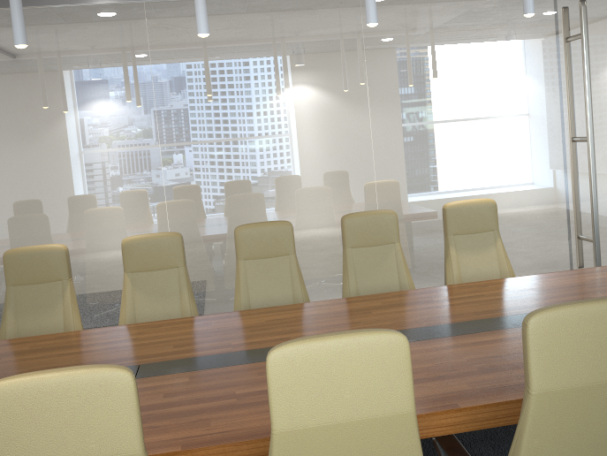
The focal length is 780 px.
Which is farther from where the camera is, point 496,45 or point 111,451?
point 496,45

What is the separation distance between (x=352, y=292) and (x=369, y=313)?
3.18 feet

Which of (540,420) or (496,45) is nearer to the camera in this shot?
(540,420)

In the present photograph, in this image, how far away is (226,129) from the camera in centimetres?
740

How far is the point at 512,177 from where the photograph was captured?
7.76m

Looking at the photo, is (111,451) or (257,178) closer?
(111,451)

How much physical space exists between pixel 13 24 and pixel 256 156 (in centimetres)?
328

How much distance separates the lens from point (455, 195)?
7713mm

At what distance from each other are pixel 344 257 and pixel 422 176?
2133 mm

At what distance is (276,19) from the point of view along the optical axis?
734 cm

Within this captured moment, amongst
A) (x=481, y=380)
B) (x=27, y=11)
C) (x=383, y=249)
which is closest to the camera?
(x=481, y=380)

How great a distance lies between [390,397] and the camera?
2.36 m

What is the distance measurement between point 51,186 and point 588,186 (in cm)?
525

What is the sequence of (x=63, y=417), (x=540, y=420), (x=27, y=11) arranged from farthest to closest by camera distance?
(x=27, y=11), (x=540, y=420), (x=63, y=417)

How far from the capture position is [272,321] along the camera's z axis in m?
4.85

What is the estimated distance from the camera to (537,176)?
7.79 meters

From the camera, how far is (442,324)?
4337mm

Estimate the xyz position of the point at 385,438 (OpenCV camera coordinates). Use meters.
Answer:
(0.25, 0.64, 2.39)

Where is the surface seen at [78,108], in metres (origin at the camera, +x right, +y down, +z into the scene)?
(-2.03, -1.09, 7.24)

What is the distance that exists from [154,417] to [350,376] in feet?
4.26

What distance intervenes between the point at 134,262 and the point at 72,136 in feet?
6.95

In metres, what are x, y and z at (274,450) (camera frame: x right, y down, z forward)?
(-0.08, 0.66, 2.35)

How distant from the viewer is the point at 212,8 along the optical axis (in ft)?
23.9
